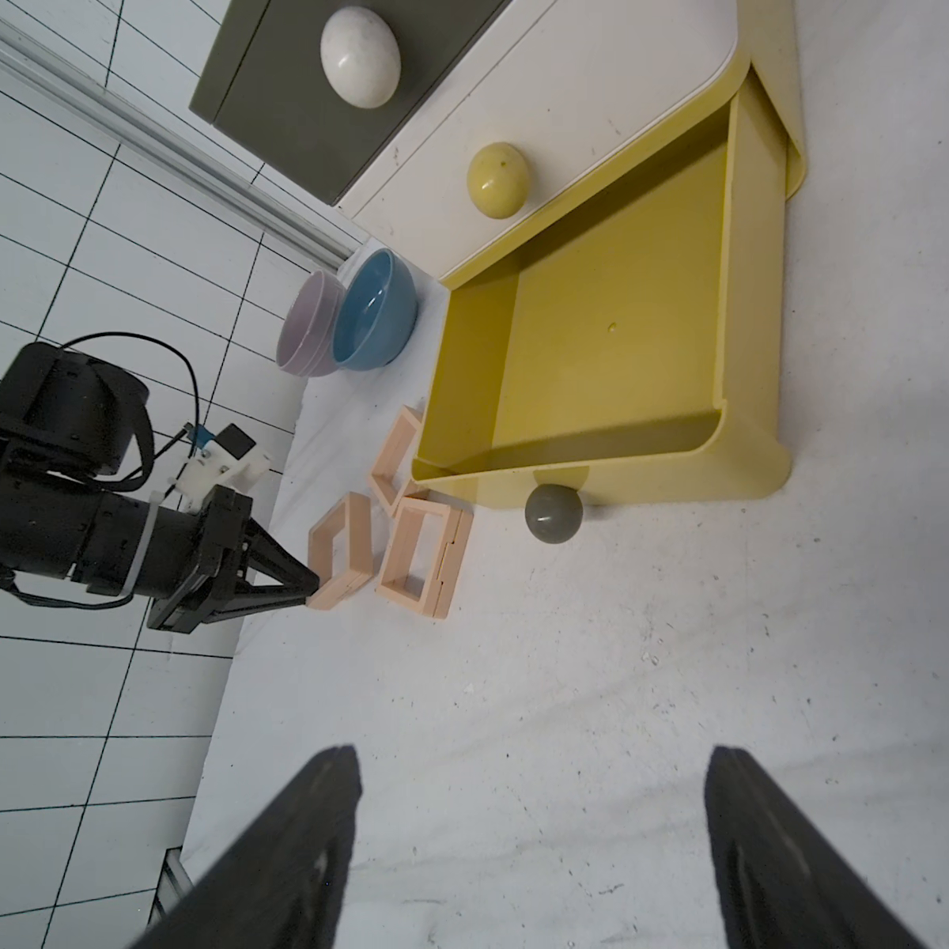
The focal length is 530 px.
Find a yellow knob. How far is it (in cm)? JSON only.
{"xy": [500, 169], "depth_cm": 23.3}
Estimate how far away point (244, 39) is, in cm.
21.3
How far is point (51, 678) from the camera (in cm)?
52.5
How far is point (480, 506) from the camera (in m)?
0.362
